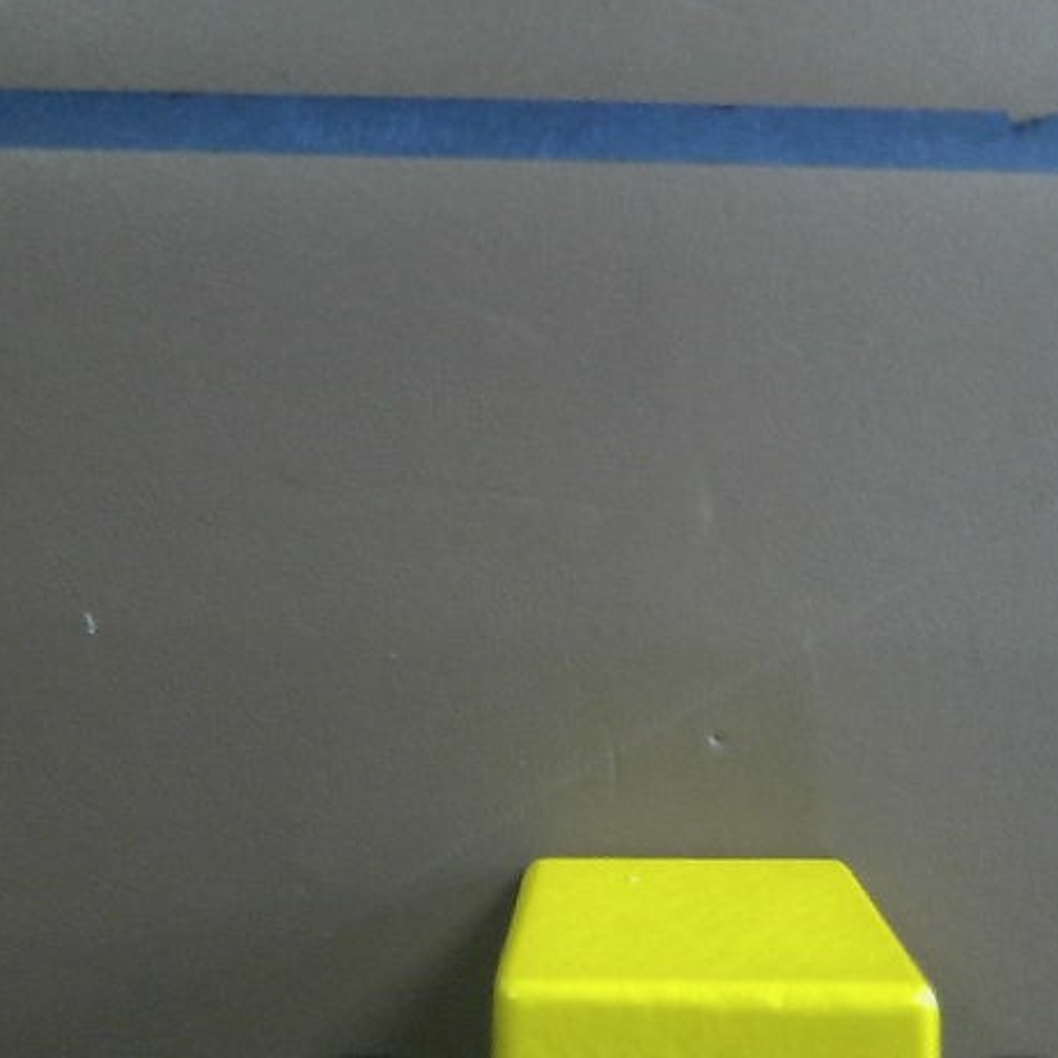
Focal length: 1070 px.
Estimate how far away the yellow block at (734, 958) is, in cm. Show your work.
Real span: about 4.9 cm
Endpoints: (503, 958), (909, 958)
Apparent span = 909 - 503 = 406 px
Depth = focal length * real span / apparent span = 1070 * 4.9 / 406 = 12.9 cm
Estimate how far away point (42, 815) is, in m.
0.169
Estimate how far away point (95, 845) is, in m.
0.168
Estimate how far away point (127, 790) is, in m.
0.169
